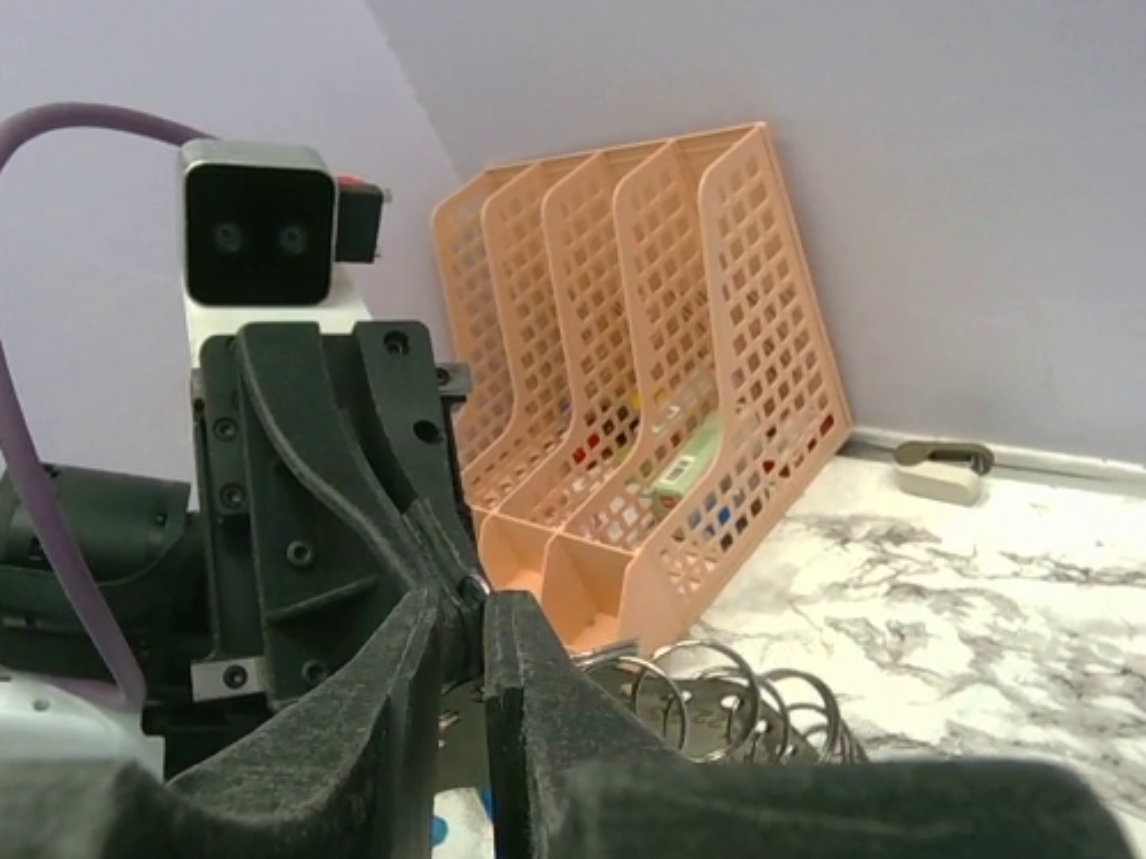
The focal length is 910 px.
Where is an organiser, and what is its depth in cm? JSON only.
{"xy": [664, 375], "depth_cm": 72.7}
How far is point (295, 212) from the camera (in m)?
0.247
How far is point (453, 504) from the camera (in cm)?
20.5
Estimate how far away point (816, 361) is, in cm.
72.1
